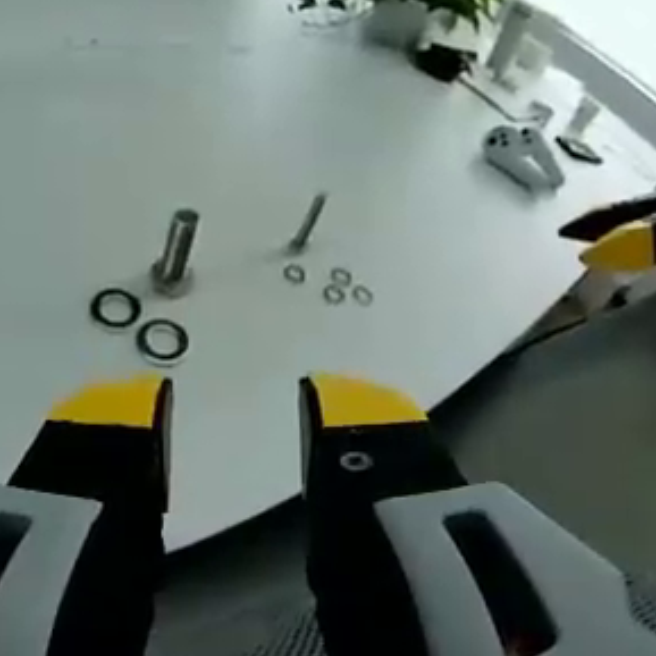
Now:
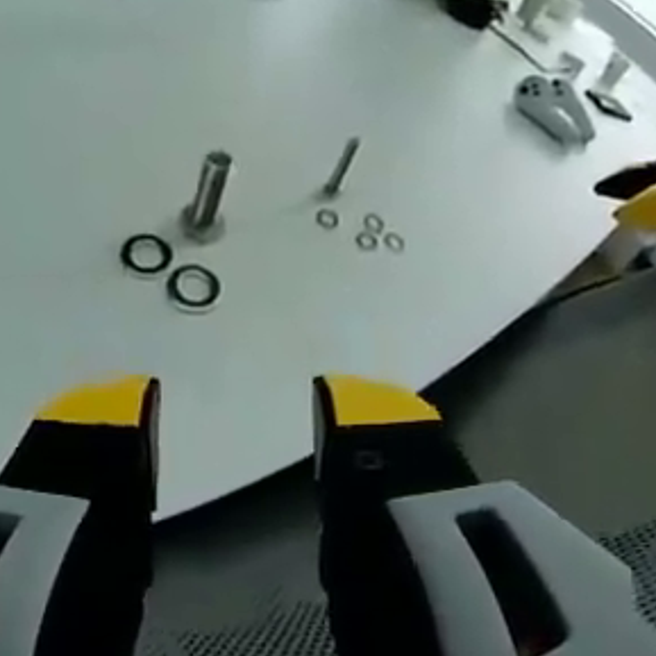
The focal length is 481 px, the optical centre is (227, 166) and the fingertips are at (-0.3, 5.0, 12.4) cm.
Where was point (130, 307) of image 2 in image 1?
[99, 360]
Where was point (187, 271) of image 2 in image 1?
[156, 326]
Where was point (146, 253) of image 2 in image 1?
[115, 307]
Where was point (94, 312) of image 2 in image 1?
[64, 363]
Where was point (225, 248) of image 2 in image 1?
[194, 302]
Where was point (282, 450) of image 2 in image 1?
[267, 491]
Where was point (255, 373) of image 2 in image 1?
[228, 424]
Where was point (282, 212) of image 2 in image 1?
[250, 267]
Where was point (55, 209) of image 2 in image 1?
[26, 261]
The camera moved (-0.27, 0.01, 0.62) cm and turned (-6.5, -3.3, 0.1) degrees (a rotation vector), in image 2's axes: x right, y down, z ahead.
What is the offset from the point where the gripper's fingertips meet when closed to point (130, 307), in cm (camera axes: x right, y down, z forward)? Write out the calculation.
In image 1: (99, 360)
Lens distortion: too large to triangulate
Depth ~ 29.5 cm
Right of the camera ~ -6.2 cm
Down from the camera ~ 9.0 cm
Offset = (right, down, depth) - fingertips = (-6.2, 9.0, 29.5) - (-0.3, 5.0, 12.4) = (-5.9, 4.0, 17.1) cm
If I closed now, would that point be between the fingertips? no
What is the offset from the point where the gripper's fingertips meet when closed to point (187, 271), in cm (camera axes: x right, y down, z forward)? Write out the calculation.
In image 1: (156, 326)
Lens distortion: small
Without the rotation = (156, 326) rotated by (6.5, 3.3, -0.1) degrees = (186, 267)
Shift in y = 267 - 271 = -4 px, too small to triangulate
Depth ~ 32.4 cm
Right of the camera = (x - centre x) * depth / focal length = (187 - 227) * 32.4 / 481 = -2.7 cm
Down from the camera = (y - centre y) * depth / focal length = (271 - 166) * 32.4 / 481 = 7.1 cm
Offset = (right, down, depth) - fingertips = (-2.7, 7.1, 32.4) - (-0.3, 5.0, 12.4) = (-2.4, 2.1, 20.0) cm
If I closed now, would that point be between the fingertips? no
